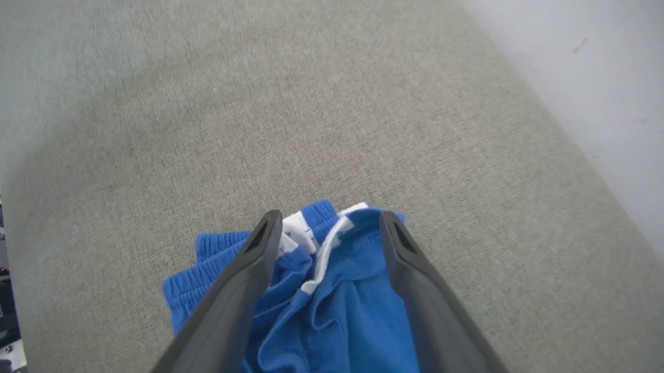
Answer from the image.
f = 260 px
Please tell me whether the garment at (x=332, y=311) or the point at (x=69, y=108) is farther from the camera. point at (x=69, y=108)
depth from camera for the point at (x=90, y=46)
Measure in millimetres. 220
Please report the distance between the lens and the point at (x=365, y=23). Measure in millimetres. 241
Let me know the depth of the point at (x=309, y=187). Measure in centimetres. 18.4
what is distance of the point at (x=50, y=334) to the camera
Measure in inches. 6.4
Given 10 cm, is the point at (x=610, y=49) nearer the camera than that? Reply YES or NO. NO.
